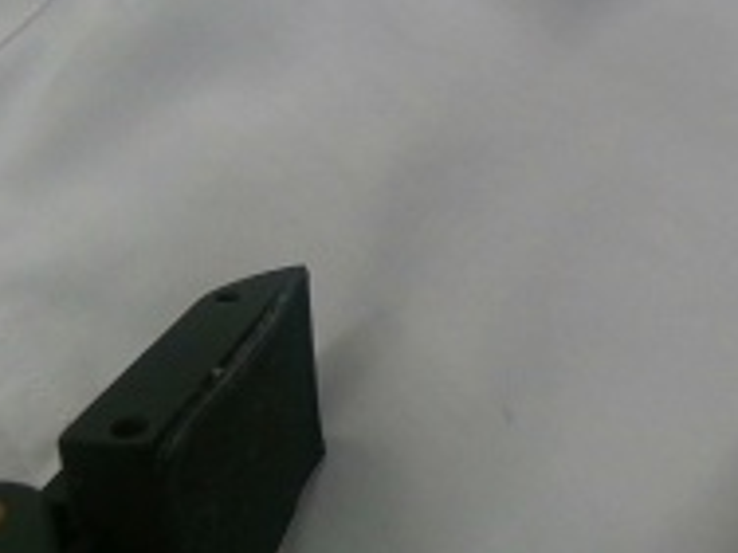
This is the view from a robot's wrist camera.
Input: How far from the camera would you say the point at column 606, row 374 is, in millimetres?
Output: 89 millimetres
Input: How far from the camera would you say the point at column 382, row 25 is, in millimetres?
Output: 129 millimetres
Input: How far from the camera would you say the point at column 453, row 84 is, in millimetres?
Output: 123 millimetres
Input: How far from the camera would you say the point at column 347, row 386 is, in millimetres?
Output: 94 millimetres
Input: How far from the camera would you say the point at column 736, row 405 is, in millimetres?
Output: 84 millimetres
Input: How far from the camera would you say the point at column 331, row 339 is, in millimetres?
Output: 99 millimetres
